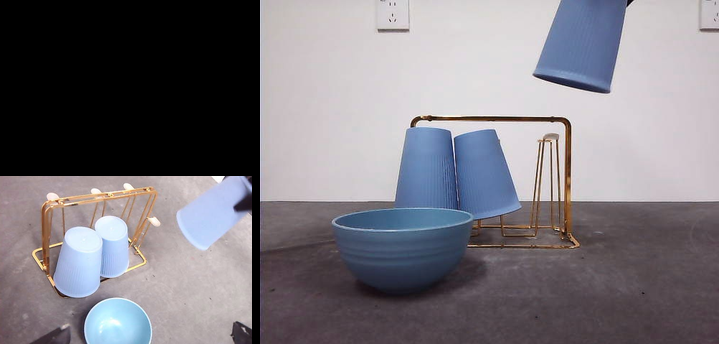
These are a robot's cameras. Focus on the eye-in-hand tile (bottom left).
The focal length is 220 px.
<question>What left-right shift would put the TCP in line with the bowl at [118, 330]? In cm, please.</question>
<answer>The off-center distance of the bowl at [118, 330] from the gripper centerline is 6.6 cm left.</answer>
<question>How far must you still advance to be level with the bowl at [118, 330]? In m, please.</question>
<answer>In the gripper's forward direction, the gap from the tips to the bowl at [118, 330] measures 0.256 m.</answer>
